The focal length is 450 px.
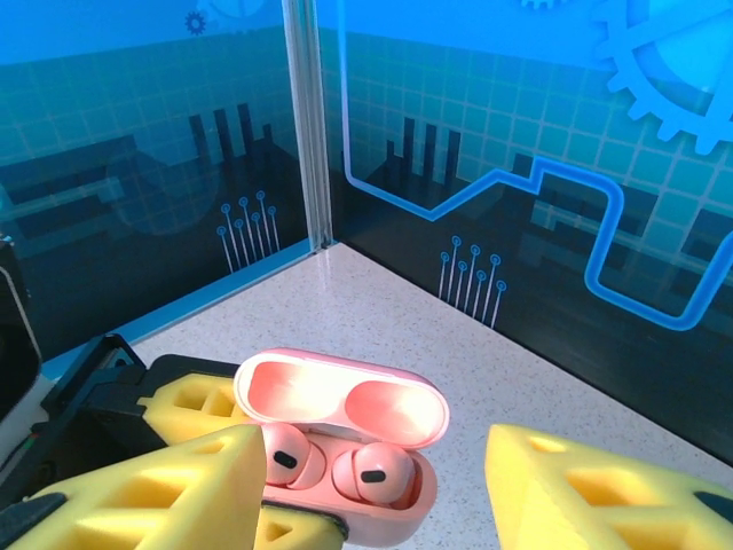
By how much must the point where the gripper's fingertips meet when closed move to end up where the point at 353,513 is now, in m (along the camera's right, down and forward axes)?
(-0.005, 0.025, 0.021)

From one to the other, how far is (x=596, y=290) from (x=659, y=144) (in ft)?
0.636

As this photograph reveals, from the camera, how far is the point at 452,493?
0.517 metres

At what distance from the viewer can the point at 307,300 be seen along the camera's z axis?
80.2 centimetres

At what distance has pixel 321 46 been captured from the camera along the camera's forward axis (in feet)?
2.489

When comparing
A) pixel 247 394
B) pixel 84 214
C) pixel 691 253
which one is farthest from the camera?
pixel 84 214

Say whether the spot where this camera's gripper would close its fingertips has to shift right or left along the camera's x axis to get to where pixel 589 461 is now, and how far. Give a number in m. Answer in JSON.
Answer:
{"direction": "right", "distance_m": 0.035}

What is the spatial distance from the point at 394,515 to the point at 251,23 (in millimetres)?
772

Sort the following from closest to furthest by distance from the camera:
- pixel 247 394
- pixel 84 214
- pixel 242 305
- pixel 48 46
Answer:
pixel 247 394, pixel 48 46, pixel 84 214, pixel 242 305

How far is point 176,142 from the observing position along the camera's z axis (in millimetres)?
704

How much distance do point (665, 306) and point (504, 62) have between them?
347 millimetres

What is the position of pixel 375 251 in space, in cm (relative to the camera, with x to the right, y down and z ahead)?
(1.4, -5.6, 89.2)

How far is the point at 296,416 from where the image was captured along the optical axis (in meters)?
0.125

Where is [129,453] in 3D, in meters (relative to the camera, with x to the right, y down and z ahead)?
(-0.081, 0.059, 0.151)

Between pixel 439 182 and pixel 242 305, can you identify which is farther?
pixel 242 305

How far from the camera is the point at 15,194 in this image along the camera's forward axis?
58.8 cm

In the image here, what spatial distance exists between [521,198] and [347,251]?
0.414 meters

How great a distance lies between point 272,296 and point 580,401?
525 mm

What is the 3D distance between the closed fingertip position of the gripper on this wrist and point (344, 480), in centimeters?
2.9

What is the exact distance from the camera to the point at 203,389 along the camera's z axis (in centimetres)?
14.5

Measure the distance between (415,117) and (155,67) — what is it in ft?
1.256

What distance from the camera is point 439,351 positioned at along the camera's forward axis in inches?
27.48

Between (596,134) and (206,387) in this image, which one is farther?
(596,134)

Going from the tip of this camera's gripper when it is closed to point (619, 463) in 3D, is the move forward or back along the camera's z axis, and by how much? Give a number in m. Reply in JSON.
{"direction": "back", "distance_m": 0.022}

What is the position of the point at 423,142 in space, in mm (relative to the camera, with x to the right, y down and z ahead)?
(84, -209, 685)

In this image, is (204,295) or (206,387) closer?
(206,387)

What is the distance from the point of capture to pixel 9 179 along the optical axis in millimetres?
578
